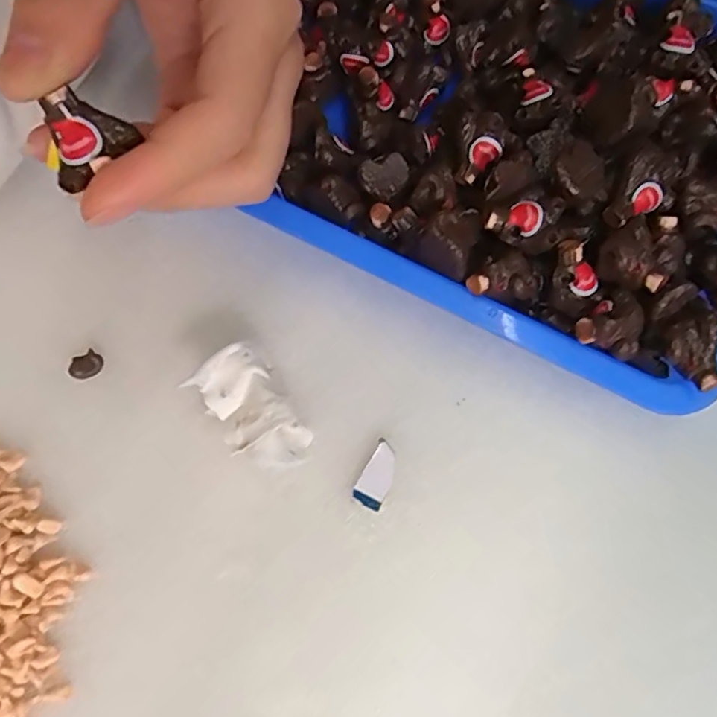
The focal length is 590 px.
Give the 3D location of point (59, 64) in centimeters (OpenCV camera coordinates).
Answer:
(-7.0, -6.9, 14.1)

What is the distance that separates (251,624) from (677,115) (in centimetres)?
23.2

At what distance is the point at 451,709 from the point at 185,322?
0.16 m

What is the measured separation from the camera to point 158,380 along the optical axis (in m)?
0.23

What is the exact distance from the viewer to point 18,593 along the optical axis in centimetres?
20.0

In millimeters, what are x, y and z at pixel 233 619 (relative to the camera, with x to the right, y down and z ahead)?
(-41, 87, 207)

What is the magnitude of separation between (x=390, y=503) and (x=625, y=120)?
0.500 feet

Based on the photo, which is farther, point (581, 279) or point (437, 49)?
point (437, 49)

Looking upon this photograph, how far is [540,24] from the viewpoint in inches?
8.81

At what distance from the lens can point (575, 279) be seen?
192 millimetres

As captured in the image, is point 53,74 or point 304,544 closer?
point 53,74

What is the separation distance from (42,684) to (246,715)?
2.54 inches

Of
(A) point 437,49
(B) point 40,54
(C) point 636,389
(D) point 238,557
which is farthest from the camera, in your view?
(A) point 437,49

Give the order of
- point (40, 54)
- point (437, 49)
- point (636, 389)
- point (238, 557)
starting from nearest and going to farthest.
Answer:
point (40, 54) < point (636, 389) < point (238, 557) < point (437, 49)

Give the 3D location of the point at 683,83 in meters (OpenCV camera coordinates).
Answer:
(0.114, -0.097, 0.198)

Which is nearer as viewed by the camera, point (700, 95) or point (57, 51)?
point (57, 51)

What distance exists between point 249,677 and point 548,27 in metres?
0.26

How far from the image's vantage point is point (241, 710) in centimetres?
19.9

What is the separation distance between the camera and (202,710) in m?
0.20

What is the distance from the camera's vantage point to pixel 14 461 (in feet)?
0.71

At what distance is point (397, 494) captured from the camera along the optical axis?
0.685 feet

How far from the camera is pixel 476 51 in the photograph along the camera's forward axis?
0.23 meters

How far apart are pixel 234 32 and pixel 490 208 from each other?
92 millimetres
